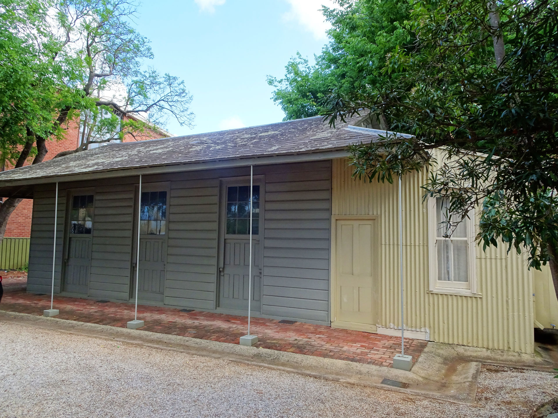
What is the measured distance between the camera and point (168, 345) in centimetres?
548

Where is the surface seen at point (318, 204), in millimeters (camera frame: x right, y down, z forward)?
(725, -88, 6723)

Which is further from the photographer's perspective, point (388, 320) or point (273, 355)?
point (388, 320)

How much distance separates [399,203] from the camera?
515cm

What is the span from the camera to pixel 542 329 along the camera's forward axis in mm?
5871

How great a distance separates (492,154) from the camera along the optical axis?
7.52ft

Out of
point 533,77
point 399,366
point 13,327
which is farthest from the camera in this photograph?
point 13,327

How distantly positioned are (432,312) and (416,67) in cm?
383

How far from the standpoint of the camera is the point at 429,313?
18.7ft

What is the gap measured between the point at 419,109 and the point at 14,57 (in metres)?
10.5

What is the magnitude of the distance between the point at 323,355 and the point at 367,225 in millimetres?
2422

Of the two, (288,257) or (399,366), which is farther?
(288,257)

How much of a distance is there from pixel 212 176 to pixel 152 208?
1.91m

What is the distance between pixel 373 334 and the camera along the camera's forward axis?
19.8 feet

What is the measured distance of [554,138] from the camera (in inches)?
94.0

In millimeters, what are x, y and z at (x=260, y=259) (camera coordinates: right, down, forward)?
(-373, 997, 7266)

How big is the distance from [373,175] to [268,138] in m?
4.55

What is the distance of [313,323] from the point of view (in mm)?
6547

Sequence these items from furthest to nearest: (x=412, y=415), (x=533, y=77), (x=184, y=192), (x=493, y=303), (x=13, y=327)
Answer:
(x=184, y=192)
(x=13, y=327)
(x=493, y=303)
(x=412, y=415)
(x=533, y=77)

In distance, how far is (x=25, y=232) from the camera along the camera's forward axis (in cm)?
1636

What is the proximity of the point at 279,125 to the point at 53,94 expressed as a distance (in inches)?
305

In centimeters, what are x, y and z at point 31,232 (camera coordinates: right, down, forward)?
(-683, 65, 1007)

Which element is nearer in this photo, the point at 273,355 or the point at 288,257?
the point at 273,355
